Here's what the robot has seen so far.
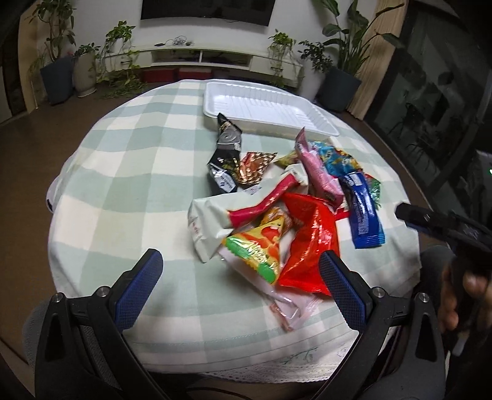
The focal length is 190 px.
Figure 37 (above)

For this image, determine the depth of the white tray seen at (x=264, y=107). 41.5 centimetres
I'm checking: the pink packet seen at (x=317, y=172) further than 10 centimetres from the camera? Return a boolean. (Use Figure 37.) True
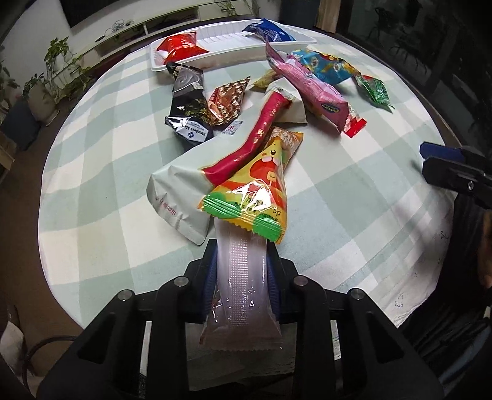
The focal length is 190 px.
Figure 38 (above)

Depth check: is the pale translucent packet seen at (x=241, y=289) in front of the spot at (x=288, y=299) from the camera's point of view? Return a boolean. False
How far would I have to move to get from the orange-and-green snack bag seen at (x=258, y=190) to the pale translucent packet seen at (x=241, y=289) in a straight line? 5.6 centimetres
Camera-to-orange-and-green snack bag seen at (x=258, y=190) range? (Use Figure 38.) 10.7 centimetres
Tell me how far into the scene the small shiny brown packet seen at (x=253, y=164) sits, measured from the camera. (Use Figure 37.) 25.7 centimetres
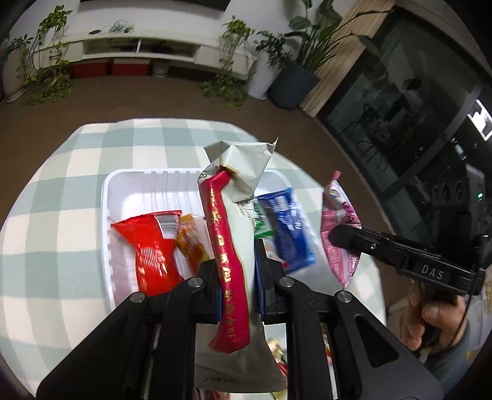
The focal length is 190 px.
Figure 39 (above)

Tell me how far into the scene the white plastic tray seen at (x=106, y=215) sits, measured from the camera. 16.7 centimetres
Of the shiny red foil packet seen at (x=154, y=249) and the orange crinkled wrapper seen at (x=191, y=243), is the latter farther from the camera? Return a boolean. True
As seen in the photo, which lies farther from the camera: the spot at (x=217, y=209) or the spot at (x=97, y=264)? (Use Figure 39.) The spot at (x=97, y=264)
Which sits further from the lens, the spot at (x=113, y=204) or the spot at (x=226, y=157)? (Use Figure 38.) The spot at (x=113, y=204)
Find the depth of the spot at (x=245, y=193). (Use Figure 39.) 12.1 centimetres
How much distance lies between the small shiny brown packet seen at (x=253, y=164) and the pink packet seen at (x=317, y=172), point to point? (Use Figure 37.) 8.6 centimetres
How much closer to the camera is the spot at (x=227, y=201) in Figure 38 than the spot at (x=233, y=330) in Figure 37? 2.8 centimetres
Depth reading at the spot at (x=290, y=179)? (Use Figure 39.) 38.6 centimetres
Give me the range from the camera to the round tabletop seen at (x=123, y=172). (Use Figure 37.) 21.5 centimetres
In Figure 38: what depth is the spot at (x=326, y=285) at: 11.0 centimetres
